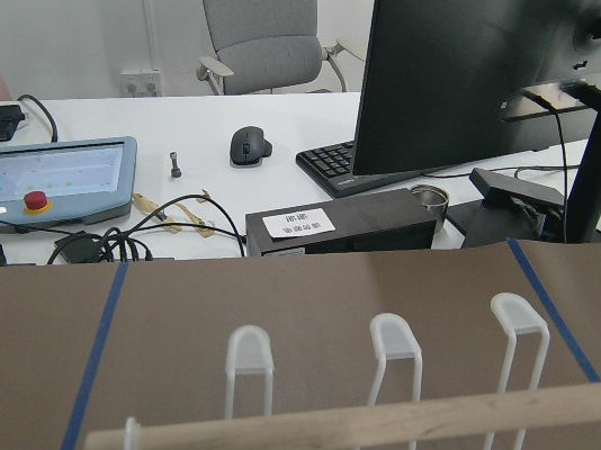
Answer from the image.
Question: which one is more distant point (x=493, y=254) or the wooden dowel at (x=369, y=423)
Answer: It's point (x=493, y=254).

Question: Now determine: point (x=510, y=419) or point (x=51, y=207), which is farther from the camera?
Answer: Probably point (x=51, y=207).

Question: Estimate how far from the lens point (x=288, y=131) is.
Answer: It's roughly 100.2 centimetres from the lens.

